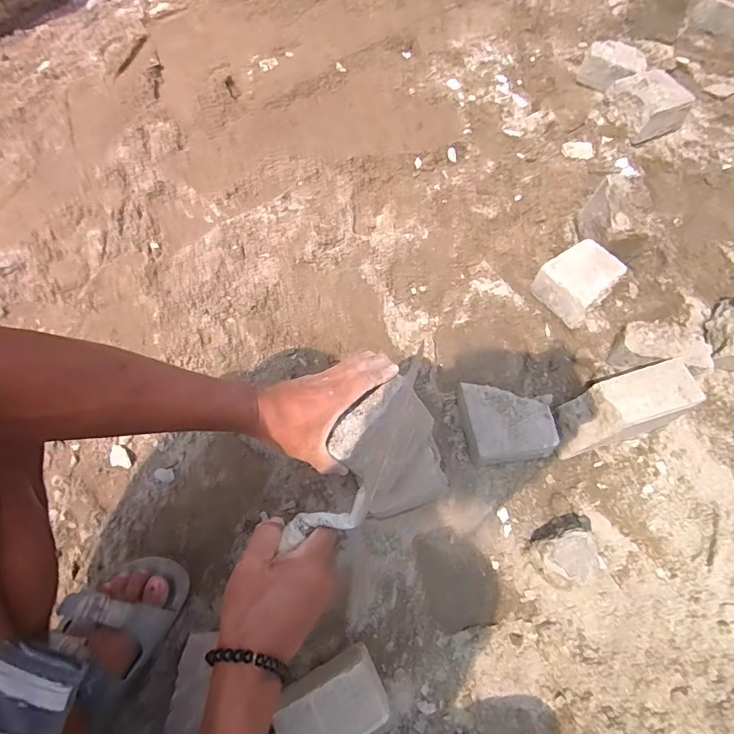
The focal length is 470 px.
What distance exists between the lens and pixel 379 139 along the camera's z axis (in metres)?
0.83

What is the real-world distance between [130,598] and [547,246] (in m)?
0.78

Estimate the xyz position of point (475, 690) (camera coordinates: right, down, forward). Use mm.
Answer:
(124, 369, 534)

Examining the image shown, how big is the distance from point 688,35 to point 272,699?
50.49 inches

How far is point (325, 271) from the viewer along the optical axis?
2.477ft

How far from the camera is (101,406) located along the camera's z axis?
32.4cm

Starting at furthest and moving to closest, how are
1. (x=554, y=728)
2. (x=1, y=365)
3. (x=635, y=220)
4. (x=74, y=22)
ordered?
1. (x=74, y=22)
2. (x=635, y=220)
3. (x=554, y=728)
4. (x=1, y=365)

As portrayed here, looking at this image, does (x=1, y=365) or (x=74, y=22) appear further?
(x=74, y=22)

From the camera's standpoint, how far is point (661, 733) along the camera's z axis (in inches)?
19.55

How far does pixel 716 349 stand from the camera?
64.1cm

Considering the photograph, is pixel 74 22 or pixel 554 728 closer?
pixel 554 728

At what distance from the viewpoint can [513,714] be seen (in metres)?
0.52

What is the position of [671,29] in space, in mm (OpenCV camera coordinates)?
(578, -640, 888)

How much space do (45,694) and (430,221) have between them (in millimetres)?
743

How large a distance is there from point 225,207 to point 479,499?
60.7 cm

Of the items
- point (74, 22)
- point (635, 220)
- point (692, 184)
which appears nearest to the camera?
point (635, 220)

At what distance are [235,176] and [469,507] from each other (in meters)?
0.66

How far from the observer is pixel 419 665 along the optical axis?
21.46 inches

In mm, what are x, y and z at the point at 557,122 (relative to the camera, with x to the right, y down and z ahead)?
(350, -448, 857)

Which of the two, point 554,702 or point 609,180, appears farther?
point 609,180

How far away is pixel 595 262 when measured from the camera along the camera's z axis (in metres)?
0.68

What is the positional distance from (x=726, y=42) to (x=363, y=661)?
48.85 inches

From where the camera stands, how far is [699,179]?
796 millimetres
